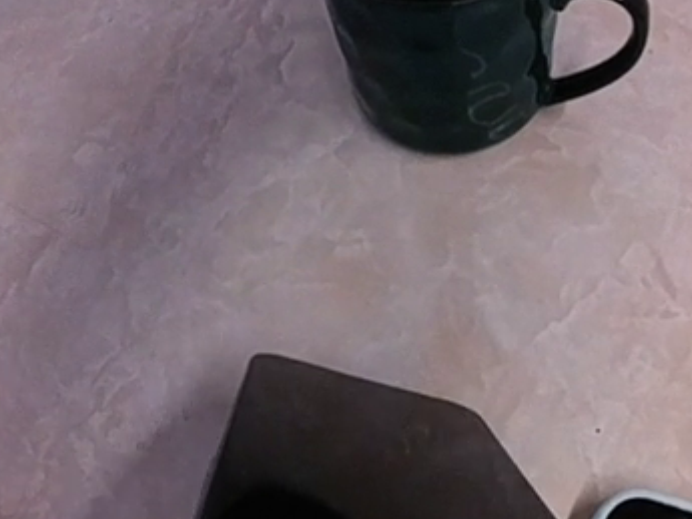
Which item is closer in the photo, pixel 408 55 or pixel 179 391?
pixel 408 55

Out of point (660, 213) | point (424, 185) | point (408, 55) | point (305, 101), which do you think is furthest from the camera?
point (305, 101)

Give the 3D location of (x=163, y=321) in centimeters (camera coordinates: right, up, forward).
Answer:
(-7.1, -2.4, 26.8)

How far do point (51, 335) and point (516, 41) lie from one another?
0.699 ft

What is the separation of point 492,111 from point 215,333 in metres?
0.132

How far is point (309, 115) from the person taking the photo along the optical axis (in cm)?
30.4

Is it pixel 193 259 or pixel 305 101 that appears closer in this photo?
pixel 193 259

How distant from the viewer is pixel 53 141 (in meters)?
0.328

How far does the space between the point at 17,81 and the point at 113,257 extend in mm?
148

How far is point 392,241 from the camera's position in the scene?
26.7 centimetres

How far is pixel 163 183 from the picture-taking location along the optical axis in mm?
301

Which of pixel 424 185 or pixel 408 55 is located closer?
pixel 408 55

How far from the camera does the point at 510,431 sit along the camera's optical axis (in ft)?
0.733

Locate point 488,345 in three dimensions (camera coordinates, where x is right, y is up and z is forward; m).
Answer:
(0.049, -0.030, 0.239)

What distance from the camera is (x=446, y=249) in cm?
26.0

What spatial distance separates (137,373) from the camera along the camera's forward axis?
0.850 feet

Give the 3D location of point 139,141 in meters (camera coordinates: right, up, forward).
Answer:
(-0.096, 0.054, 0.316)

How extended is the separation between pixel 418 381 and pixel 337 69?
15.2cm

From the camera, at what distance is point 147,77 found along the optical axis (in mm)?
337

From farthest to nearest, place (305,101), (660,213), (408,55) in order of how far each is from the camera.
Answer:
(305,101)
(660,213)
(408,55)

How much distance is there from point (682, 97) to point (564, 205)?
0.079 metres

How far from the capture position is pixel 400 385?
0.783 ft

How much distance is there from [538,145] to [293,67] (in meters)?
0.120
